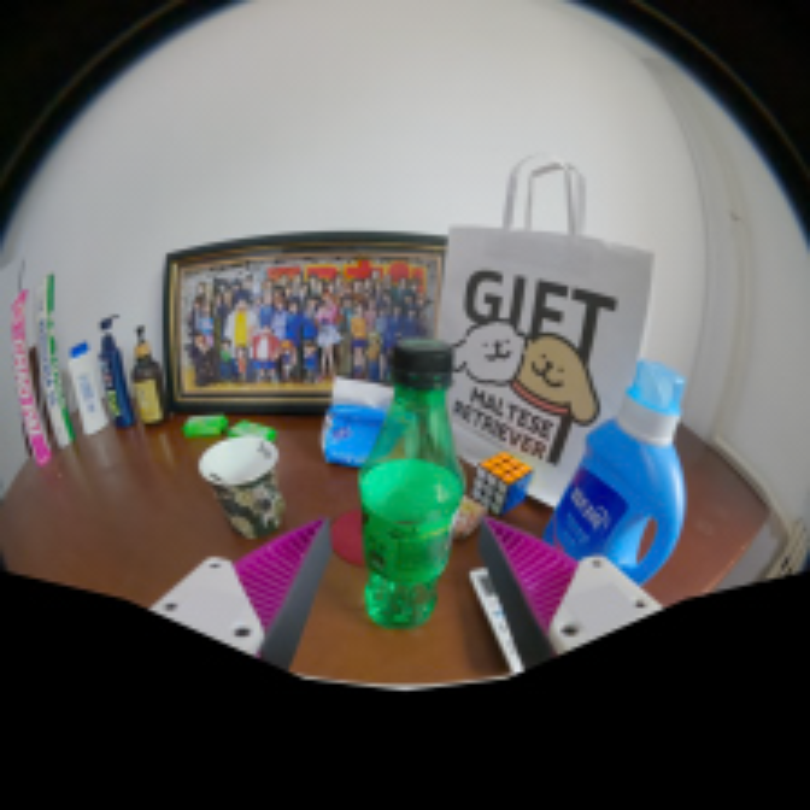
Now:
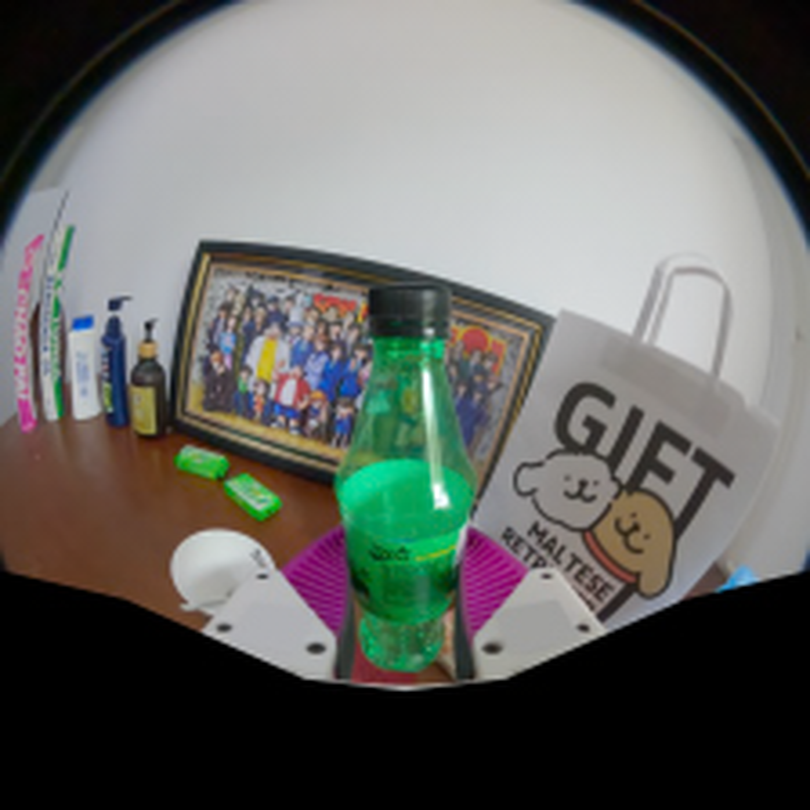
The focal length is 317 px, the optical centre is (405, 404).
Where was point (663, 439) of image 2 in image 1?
[545, 291]
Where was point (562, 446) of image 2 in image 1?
[474, 323]
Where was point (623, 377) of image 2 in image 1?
[504, 258]
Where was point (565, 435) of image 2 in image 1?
[473, 313]
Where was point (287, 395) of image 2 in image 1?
[262, 351]
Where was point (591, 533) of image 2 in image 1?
[517, 382]
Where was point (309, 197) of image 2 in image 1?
[246, 197]
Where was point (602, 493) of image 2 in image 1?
[514, 348]
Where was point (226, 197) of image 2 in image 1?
[178, 215]
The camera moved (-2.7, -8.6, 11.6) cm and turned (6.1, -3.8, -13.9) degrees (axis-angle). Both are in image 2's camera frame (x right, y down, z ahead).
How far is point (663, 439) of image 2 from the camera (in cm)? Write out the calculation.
In image 1: (545, 291)
Lens distortion: too large to triangulate
Depth by eye ≈ 21.9 cm
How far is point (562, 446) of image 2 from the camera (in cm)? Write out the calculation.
In image 1: (474, 323)
Lens distortion: too large to triangulate
Depth by eye ≈ 31.8 cm
